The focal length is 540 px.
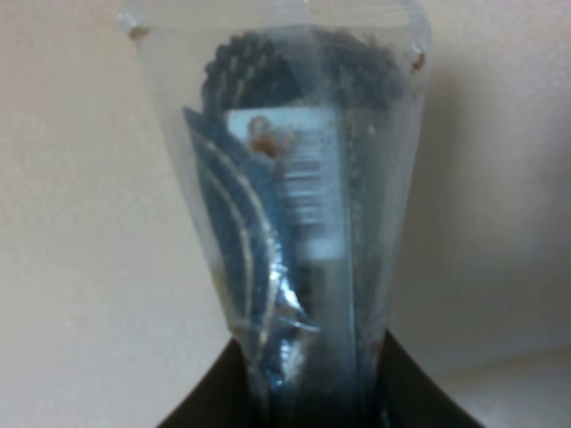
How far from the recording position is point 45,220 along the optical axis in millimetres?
154

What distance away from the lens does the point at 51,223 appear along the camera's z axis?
0.505 feet

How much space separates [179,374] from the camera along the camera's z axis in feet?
0.510

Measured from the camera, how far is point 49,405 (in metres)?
0.157

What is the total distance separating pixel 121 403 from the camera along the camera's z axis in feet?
0.513

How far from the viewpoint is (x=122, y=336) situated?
0.156 metres

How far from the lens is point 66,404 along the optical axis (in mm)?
156

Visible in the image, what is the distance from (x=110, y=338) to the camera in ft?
0.512

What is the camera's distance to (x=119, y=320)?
0.156 m
